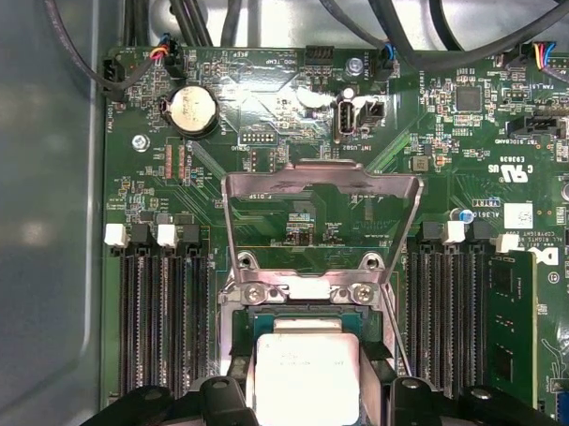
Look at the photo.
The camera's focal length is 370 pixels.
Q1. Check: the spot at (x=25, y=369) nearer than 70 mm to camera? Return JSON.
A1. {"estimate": false}

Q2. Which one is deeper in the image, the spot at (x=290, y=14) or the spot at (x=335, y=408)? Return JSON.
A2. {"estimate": "spot at (x=290, y=14)"}

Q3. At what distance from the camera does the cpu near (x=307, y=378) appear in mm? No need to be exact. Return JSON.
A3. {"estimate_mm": 147}

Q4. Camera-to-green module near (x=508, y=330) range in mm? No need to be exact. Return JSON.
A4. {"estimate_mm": 143}

